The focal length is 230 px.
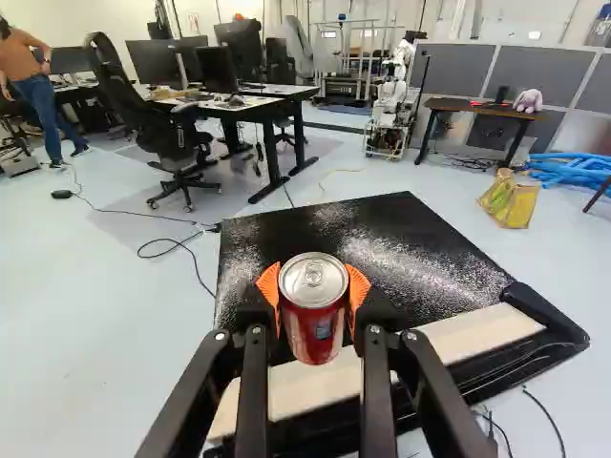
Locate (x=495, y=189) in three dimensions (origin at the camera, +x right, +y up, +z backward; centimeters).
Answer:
(158.2, 42.6, -197.0)

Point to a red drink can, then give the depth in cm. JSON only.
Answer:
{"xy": [314, 328], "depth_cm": 17.7}

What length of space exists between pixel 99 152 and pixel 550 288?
16.407 ft

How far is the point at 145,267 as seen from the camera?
144.9 centimetres

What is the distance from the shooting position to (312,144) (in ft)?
10.892

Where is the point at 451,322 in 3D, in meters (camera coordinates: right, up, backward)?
(0.189, -0.116, -0.314)

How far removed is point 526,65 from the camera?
2290 millimetres

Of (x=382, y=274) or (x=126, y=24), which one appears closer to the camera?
(x=382, y=274)

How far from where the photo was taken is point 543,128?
2.500 m

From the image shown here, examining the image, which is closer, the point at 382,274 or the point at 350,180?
the point at 382,274

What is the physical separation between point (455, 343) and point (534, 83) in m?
3.470

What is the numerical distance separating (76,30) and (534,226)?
673.1 cm

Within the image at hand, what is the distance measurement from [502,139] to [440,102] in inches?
34.74

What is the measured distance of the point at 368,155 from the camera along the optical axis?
9.623 feet

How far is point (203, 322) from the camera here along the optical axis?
116.0 centimetres

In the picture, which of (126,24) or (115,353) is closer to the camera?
(115,353)

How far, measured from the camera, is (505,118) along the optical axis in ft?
8.289

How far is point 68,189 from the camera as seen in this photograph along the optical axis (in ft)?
7.498
